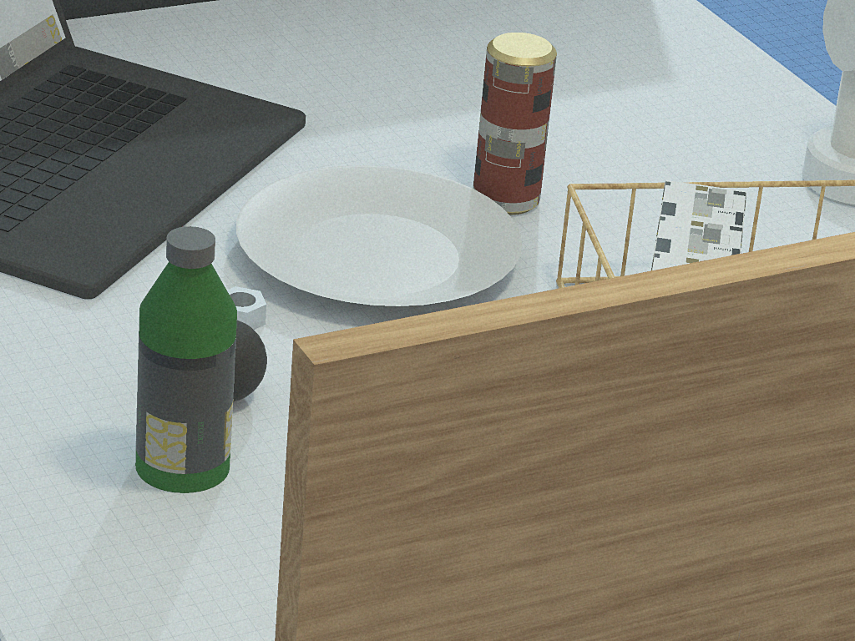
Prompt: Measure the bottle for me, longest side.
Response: 0.18 m

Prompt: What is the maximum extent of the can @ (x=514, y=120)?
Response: 0.14 m

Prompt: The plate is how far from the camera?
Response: 1.98 m

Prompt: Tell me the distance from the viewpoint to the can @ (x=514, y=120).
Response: 1.99 m

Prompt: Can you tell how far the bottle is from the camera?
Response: 1.63 m

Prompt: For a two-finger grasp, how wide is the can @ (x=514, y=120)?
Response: 0.05 m

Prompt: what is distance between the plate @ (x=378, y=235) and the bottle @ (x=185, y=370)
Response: 0.38 m

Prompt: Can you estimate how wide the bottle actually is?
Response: 0.06 m

